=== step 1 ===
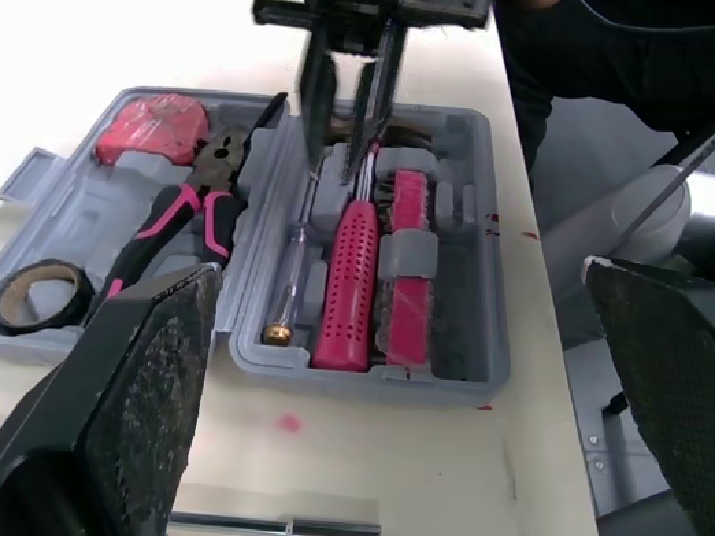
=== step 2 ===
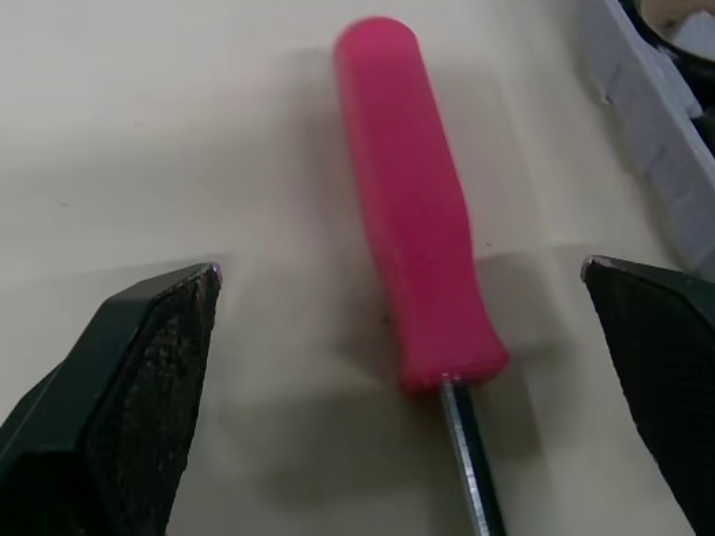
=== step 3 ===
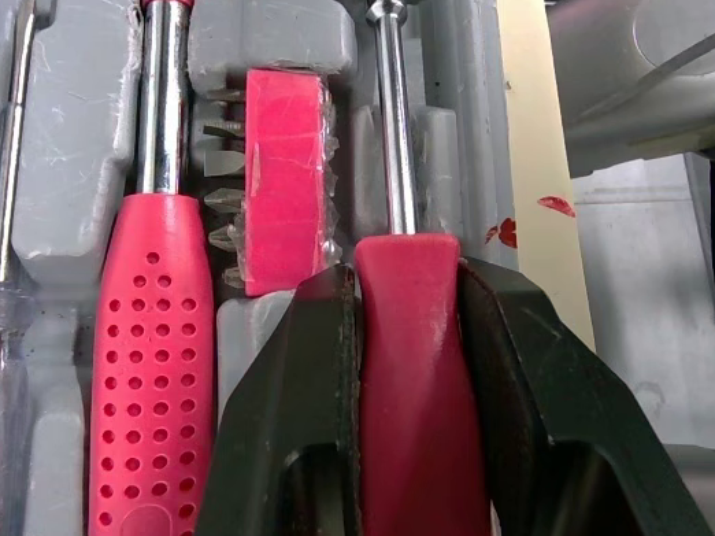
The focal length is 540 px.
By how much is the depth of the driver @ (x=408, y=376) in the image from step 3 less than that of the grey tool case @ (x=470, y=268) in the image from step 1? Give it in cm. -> 18.6 centimeters
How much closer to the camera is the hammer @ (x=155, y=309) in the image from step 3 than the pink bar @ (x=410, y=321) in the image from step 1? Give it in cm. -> 14.1 centimeters
